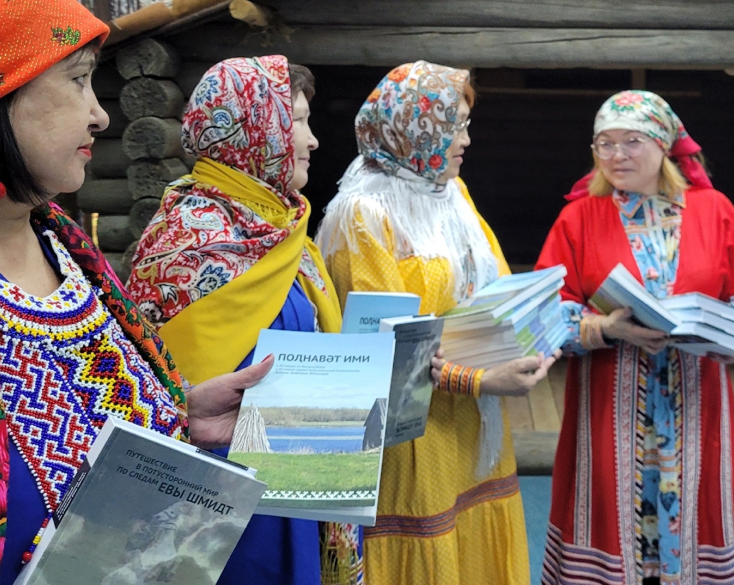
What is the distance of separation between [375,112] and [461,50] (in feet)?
6.41

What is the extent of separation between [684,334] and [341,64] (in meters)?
2.67

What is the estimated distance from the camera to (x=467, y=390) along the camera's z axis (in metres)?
2.48

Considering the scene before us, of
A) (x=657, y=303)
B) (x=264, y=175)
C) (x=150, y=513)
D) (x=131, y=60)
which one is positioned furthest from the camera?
(x=131, y=60)

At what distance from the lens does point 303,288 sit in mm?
2186

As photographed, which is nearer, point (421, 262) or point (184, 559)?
point (184, 559)

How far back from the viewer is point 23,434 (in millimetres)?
1135

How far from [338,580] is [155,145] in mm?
2724

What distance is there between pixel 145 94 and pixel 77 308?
10.5ft

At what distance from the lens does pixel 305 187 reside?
8.07 meters

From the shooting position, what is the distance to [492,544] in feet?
9.10

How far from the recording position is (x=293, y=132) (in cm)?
213

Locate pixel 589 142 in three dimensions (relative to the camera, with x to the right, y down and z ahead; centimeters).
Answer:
(212, -143, 814)

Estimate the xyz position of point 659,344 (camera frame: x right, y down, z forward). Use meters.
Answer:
(0.92, 0.16, 2.68)

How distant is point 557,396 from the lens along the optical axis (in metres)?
6.32

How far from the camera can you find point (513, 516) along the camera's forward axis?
2.78m

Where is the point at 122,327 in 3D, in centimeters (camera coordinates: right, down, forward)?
(-41, 6, 140)

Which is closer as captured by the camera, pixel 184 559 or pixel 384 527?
pixel 184 559

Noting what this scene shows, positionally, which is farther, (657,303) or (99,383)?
(657,303)

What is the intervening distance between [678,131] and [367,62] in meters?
2.01

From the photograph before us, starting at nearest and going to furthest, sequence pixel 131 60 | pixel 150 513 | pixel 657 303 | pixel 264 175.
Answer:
pixel 150 513, pixel 264 175, pixel 657 303, pixel 131 60

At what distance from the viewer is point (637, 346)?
2.77 m

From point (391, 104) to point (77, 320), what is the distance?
1.58 metres
